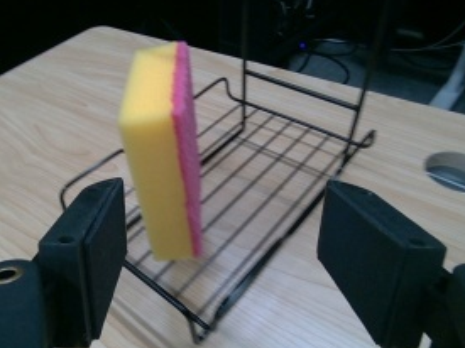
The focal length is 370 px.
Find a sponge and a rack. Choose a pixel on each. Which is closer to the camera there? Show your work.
Sponge: pixel (158, 122), depth ≈ 15.3 cm
Rack: pixel (273, 156), depth ≈ 34.2 cm
Comparison: 15.3 < 34.2
Closer: sponge
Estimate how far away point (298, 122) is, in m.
0.36
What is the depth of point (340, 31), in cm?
174.4
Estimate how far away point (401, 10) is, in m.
1.33
